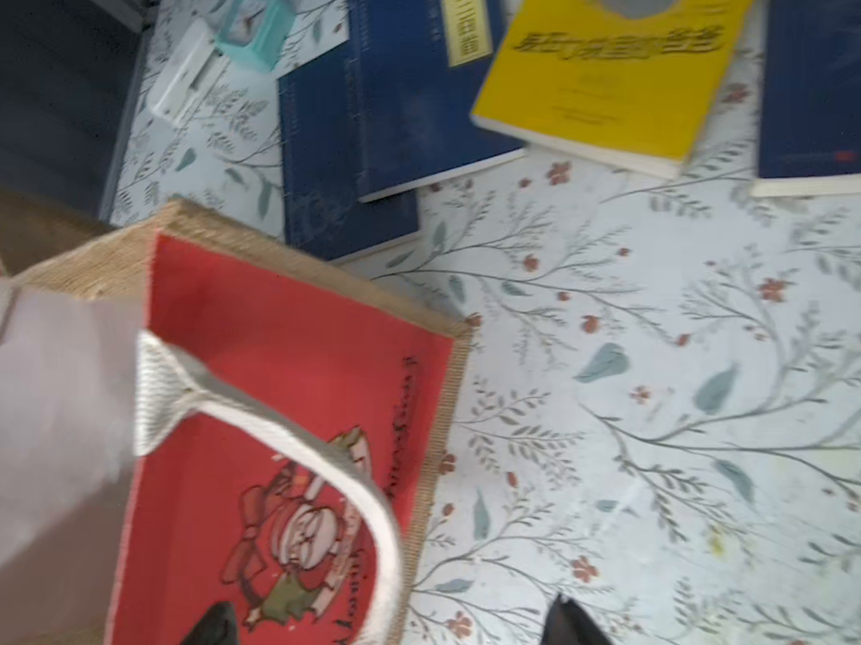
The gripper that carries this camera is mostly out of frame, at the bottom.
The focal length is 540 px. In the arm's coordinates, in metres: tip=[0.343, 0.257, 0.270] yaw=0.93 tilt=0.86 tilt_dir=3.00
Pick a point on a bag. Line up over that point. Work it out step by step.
Bag: pixel (4, 603)
Spot straight below the gripper: (619, 534)
Error right in the image ≈ -0.296 m
Error up in the image ≈ -0.036 m
Image right, in the arm's axes = (cos(yaw), sin(yaw)) = (cos(0.93), sin(0.93)) = (0.598, 0.802)
Image up, in the arm's axes = (-sin(yaw), cos(yaw)) = (-0.802, 0.598)
Move = error right × image right + error up × image up = -0.296 × (0.598, 0.802) + (-0.036) × (-0.802, 0.598) = (-0.148, -0.259) m
New position = tip + move = (0.343, 0.257) + (-0.148, -0.259) = (0.195, -0.002) m
Distance to move = √((-0.148)² + (-0.259)²) = 0.298 m
Lined up already (within 0.02 m)? 0.298 ≥ 0.02, so no
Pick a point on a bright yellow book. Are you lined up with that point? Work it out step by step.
Bright yellow book: pixel (613, 56)
Spot straight below the gripper: (619, 534)
Error right in the image ≈ 0.025 m
Error up in the image ≈ 0.279 m
Image right, in the arm's axes = (cos(yaw), sin(yaw)) = (cos(0.93), sin(0.93)) = (0.598, 0.802)
Image up, in the arm's axes = (-sin(yaw), cos(yaw)) = (-0.802, 0.598)
Move = error right × image right + error up × image up = 0.025 × (0.598, 0.802) + 0.279 × (-0.802, 0.598) = (-0.209, 0.187) m
New position = tip + move = (0.343, 0.257) + (-0.209, 0.187) = (0.134, 0.444) m
Distance to move = √((-0.209)² + 0.187²) = 0.280 m
Lined up (within 0.02 m)? 0.280 ≥ 0.02, so no
